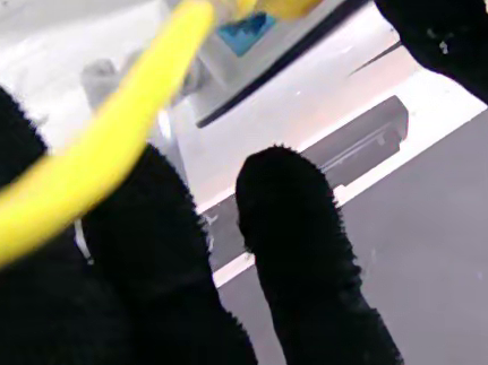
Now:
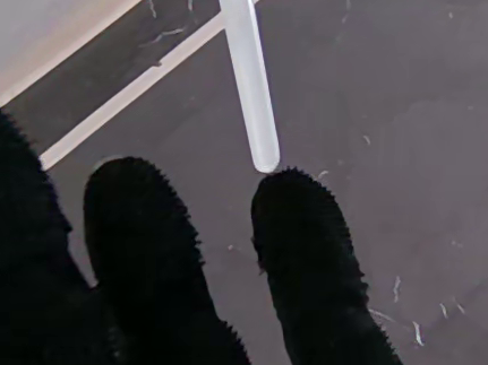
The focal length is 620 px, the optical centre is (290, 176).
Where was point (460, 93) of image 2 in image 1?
[486, 359]
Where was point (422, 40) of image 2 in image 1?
[449, 298]
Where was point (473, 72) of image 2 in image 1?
out of view
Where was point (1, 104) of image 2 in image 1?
hidden
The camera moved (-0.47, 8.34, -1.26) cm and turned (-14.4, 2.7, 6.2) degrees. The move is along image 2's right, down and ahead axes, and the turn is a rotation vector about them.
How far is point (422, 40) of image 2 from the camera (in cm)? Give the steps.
In image 1: (449, 298)
Lens distortion: small
Without the rotation = (449, 298) rotated by (14.4, -2.7, -6.2) degrees = (420, 125)
Parallax in y = 125 - 40 = 85 px
Pixels from centre = 125 - 176 = -51 px
Depth = (focal length * move down - pixels from centre * move ahead) / parallax = (620 * 8.34 - (-51) * (-1.26)) / 85 = (5170.8 - 64.26) / 85 = 5106.54 / 85 = 60.1 cm
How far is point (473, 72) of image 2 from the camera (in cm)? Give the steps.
In image 1: out of view, so can't triangulate
Estimated depth ≈ 60.0 cm
